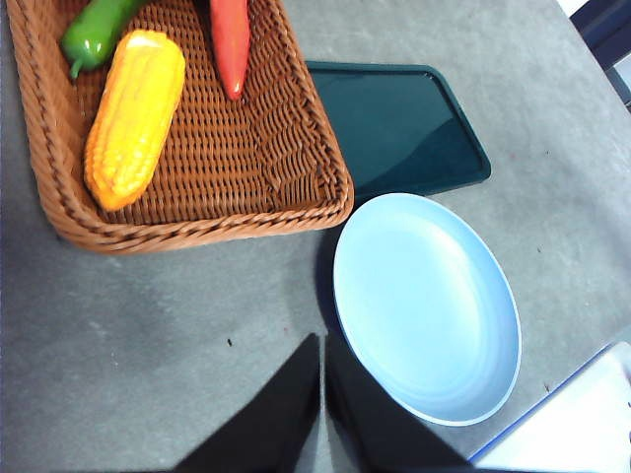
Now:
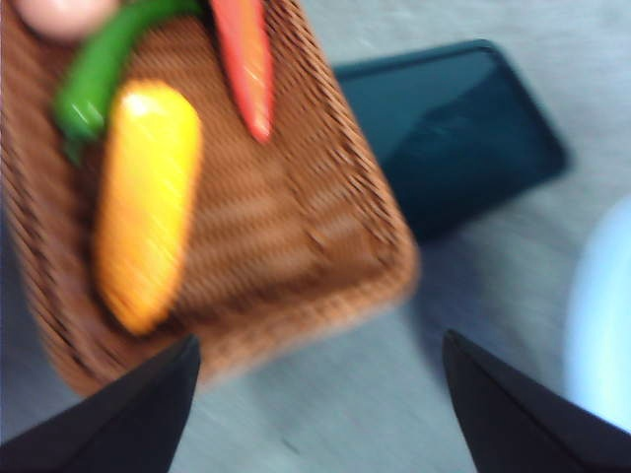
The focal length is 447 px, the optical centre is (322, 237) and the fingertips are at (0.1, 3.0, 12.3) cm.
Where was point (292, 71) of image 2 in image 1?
[267, 47]
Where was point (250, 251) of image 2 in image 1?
[217, 185]
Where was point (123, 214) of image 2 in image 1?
[114, 116]
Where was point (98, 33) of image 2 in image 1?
out of view
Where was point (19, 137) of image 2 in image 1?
[42, 48]
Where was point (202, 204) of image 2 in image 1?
[181, 141]
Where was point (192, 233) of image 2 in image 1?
[169, 161]
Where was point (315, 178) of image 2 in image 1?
[277, 133]
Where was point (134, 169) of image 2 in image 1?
[127, 83]
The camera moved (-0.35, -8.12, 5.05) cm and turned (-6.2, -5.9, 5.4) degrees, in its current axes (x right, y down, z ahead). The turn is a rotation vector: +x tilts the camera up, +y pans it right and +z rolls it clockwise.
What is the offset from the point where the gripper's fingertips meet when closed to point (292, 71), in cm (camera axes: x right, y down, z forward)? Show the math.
Same point in image 1: (267, 47)
Lens distortion: small
With the camera's turn undone = (267, 47) rotated by (6.2, 5.9, -5.4) degrees = (291, -7)
Parallax in y = -7 - 71 = -78 px
Pixels from centre = -7 - 237 = -244 px
Depth = (focal length * move down - pixels from centre * move ahead) / parallax = (447 * (-8.12) - (-244) * 5.05) / (-78) = (-3629.64 - (-1232.2)) / (-78) = -2397.44 / (-78) = 30.7 cm
Right of the camera = (x - centre x) * depth / focal length = (292 - 322) * 30.7 / 447 = -2.1 cm
Down from the camera = (y - centre y) * depth / focal length = (71 - 237) * 30.7 / 447 = -11.4 cm
From the fingertips = (right, down, depth) - fingertips = (-2.1, -11.4, 30.7) - (0.1, 3.0, 12.3) = (-2.2, -14.4, 18.4) cm
Between the fingers? no
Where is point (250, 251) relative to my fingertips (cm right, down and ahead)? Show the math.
Same point in image 1: (217, 185)
Lens distortion: small
With the camera's turn undone = (217, 185) rotated by (6.2, 5.9, -5.4) degrees = (257, 145)
Parallax in y = 145 - 251 = -106 px
Pixels from centre = 145 - 237 = -92 px
Depth = (focal length * move down - pixels from centre * move ahead) / parallax = (447 * (-8.12) - (-92) * 5.05) / (-106) = (-3629.64 - (-464.6)) / (-106) = -3165.04 / (-106) = 29.9 cm
Right of the camera = (x - centre x) * depth / focal length = (250 - 322) * 29.9 / 447 = -4.8 cm
Down from the camera = (y - centre y) * depth / focal length = (251 - 237) * 29.9 / 447 = 0.9 cm
From the fingertips = (right, down, depth) - fingertips = (-4.8, 0.9, 29.9) - (0.1, 3.0, 12.3) = (-4.9, -2.1, 17.6) cm
Between the fingers? no
